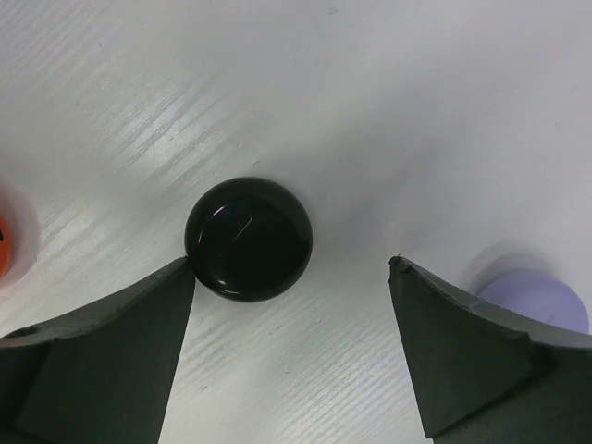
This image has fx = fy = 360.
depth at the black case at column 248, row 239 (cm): 13.3
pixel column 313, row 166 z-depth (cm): 14.8
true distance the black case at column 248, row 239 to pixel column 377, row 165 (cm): 6.2
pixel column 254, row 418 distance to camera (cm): 16.7
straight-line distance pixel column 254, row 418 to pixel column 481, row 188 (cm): 14.6
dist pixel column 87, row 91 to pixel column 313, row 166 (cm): 9.2
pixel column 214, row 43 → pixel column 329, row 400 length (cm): 16.2
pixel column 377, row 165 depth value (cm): 15.0
